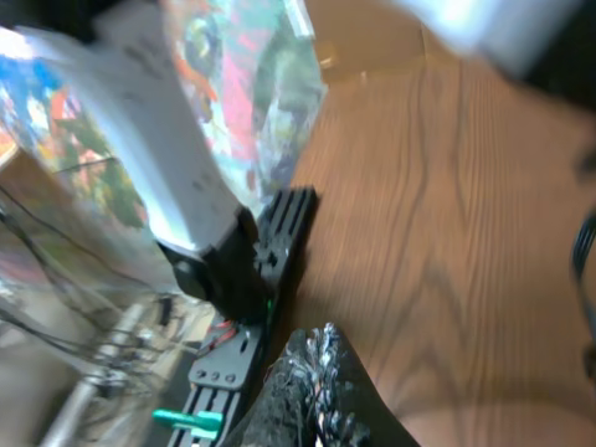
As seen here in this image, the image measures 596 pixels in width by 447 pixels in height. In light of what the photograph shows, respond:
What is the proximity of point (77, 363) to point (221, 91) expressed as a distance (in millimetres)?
1289

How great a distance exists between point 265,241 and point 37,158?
3.708ft

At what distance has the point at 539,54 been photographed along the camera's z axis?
0.301ft

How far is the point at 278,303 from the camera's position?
1.537ft

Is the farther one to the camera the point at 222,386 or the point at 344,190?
the point at 344,190

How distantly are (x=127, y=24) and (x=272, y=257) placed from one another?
33.7 cm

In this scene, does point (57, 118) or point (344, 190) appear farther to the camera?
point (57, 118)

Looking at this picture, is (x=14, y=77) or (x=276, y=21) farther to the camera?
(x=14, y=77)

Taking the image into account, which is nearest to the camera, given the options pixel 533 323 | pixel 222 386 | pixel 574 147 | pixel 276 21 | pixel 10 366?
pixel 533 323

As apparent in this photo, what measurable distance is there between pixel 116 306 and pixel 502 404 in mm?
1786

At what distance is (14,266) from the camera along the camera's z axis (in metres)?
1.714

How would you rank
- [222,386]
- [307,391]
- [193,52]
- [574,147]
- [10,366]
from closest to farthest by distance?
[307,391] < [222,386] < [574,147] < [193,52] < [10,366]

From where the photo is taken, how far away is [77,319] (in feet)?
6.011

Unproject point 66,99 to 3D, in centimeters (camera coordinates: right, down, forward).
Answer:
(-63.2, -33.8, 110.4)

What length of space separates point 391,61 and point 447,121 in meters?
0.260

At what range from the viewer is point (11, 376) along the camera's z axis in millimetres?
1746

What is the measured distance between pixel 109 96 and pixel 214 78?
0.763m

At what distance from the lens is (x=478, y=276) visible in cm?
41.6

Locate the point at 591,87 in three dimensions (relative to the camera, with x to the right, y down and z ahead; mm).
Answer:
(71, -33, 95)

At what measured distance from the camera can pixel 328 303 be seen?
0.461 metres

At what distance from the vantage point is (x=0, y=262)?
1.717m

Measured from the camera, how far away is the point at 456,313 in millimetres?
397

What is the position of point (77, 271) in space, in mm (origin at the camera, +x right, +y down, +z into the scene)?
(-950, 206, 1751)
